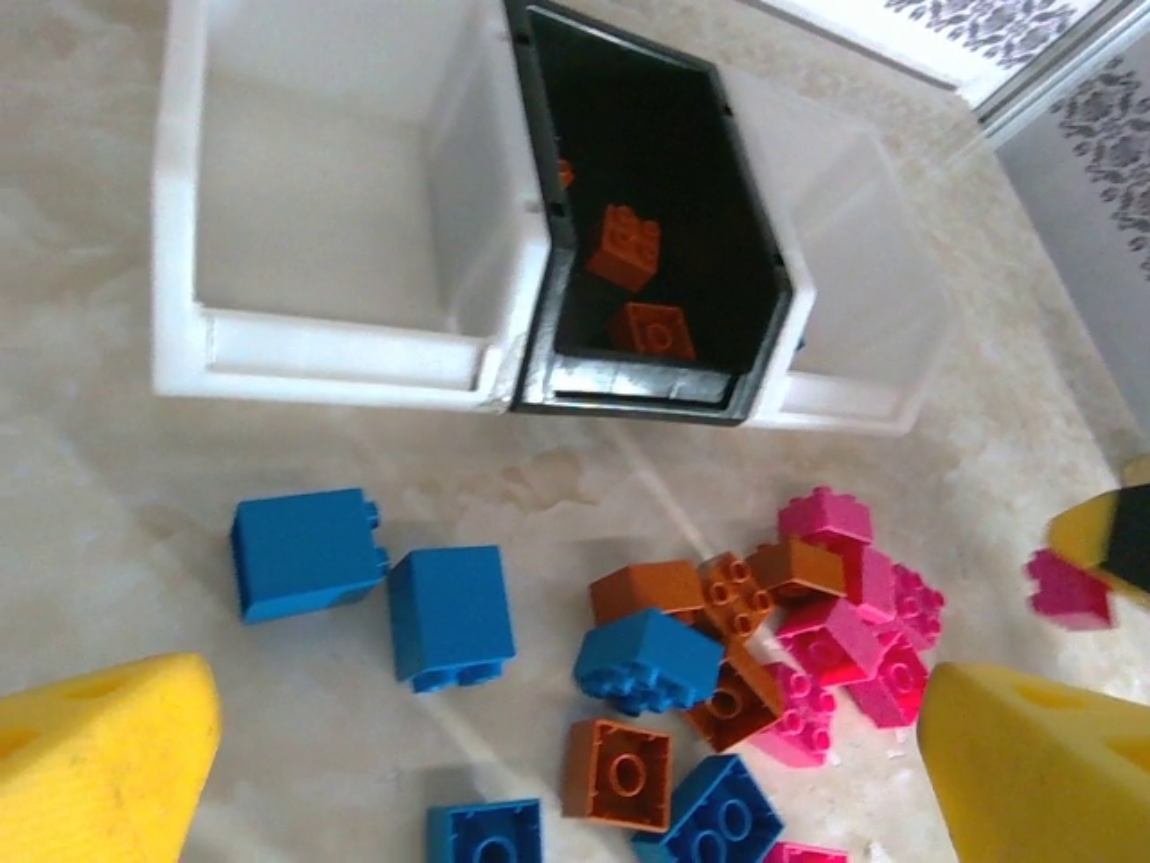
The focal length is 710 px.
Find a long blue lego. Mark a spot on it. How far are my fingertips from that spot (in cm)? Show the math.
Where the fingertips would meet: pixel (569, 695), depth ≈ 9.4 cm
Long blue lego: pixel (486, 831), depth ≈ 21.7 cm
Forward = object depth - fingertip depth = 21.7 - 9.4 = 12.3 cm
Right of the fingertips ≈ -2.5 cm
Down from the fingertips ≈ 8.8 cm
Straight-line distance = √(forward² + right² + down²) = √(12.3² + (-2.5)² + 8.8²) = 15.3 cm
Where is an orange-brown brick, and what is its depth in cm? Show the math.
Pixel: (617, 768)
Edge pixels: (564, 767), (669, 781)
Size in the image = √((669 - 564)² + (781 - 767)²) = 106 px
Real size ≈ 3.7 cm
Depth = focal length · real size / size in the image = 710 · 3.7 / 106 = 24.8 cm
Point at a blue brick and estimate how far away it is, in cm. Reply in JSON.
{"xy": [644, 660], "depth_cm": 23.4}
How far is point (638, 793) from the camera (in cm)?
24.7
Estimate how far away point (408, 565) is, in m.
0.231
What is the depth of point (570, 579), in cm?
28.8
